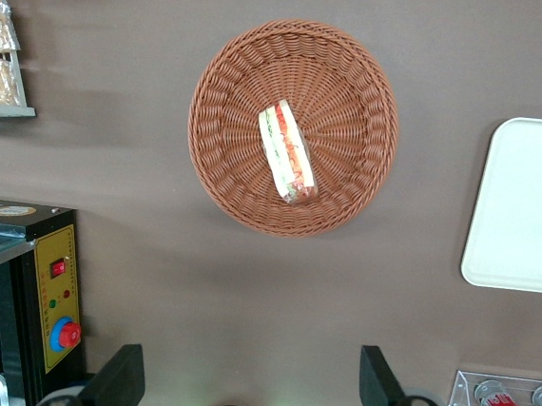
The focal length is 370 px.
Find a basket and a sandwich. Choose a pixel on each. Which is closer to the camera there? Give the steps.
Basket: at (222, 123), depth ≈ 55.6 cm
Sandwich: at (287, 153), depth ≈ 48.4 cm
Depths: 48.4 < 55.6
Answer: sandwich
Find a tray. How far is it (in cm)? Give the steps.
Location: (536, 208)
Opposite edges: (521, 290), (536, 119)
Apparent size = √((536 − 521)² + (290 − 119)²) = 172 px
Actual size ≈ 26.9 cm
Depth = focal length × actual size / apparent size = 370 × 26.9 / 172 = 57.9 cm
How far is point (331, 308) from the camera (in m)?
0.642
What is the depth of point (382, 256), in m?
0.607
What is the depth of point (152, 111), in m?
0.568
